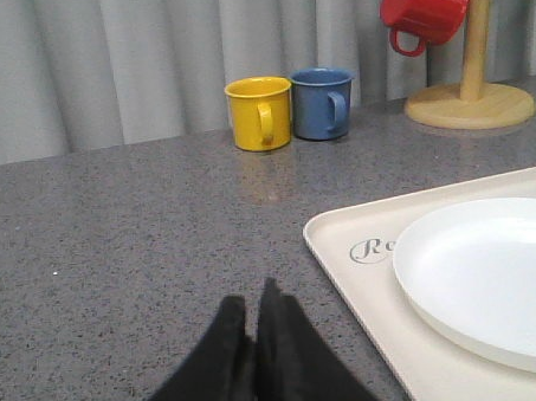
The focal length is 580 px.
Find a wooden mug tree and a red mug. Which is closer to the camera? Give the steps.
Wooden mug tree: pixel (472, 103), depth ≈ 70.5 cm
Red mug: pixel (425, 2), depth ≈ 61.7 cm
Compare the depths: 61.7 < 70.5
Closer to the camera: red mug
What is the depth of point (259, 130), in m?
0.65
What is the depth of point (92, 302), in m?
0.42
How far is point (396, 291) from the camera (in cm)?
40.0
